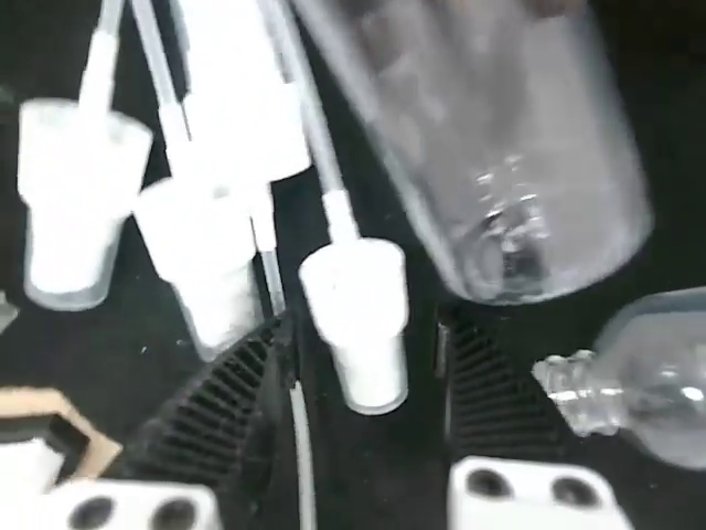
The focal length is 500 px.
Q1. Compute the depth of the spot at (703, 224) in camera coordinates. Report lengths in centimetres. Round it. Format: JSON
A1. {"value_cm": 13}

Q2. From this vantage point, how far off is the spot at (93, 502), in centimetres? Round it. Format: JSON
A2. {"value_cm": 7}

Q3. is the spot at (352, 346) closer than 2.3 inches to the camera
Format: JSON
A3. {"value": false}

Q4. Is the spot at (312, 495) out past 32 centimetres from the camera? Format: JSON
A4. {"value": false}

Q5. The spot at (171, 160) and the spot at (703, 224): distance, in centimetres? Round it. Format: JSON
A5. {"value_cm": 14}

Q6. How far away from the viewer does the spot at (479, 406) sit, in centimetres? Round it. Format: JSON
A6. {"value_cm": 10}

